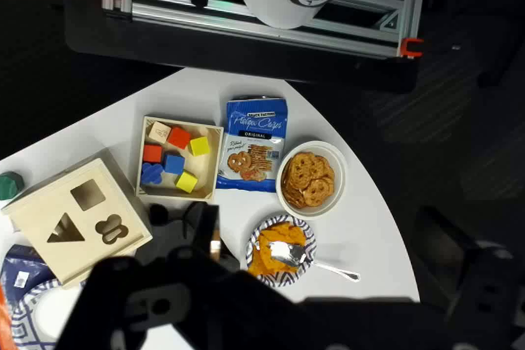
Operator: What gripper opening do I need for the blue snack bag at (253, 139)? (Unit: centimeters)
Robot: Approximately 11.9 centimeters.
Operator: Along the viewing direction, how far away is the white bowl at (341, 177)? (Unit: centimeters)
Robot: The camera is 71.6 centimeters from the white bowl at (341, 177).
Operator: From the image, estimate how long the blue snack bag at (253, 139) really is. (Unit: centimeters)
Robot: Roughly 17.3 centimeters.
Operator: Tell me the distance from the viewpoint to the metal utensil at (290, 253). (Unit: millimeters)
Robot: Its depth is about 742 millimeters.
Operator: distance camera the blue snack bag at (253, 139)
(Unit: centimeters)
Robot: The blue snack bag at (253, 139) sits about 67.4 centimeters away.
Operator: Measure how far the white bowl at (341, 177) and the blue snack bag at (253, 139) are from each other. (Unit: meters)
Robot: Somewhere around 0.194 meters.
